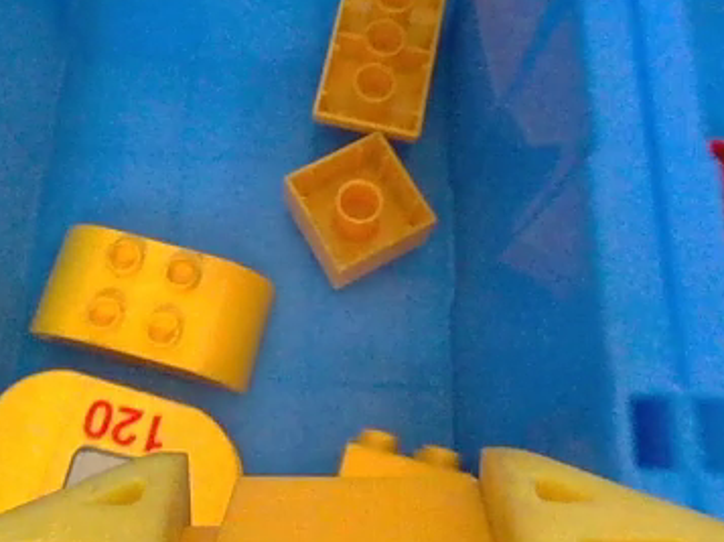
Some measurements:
* **larger camera distance pixel (587, 9) or pixel (224, 250):** Pixel (224, 250)
* **pixel (398, 356) z distance from camera:** 23 centimetres
* **pixel (534, 386) depth estimate:** 16 centimetres
* **pixel (256, 84) camera depth:** 25 centimetres
* **pixel (635, 118) observed depth:** 14 centimetres
* **pixel (633, 273) depth estimate:** 13 centimetres
* **3D distance between pixel (587, 9) and pixel (635, 118):** 2 centimetres
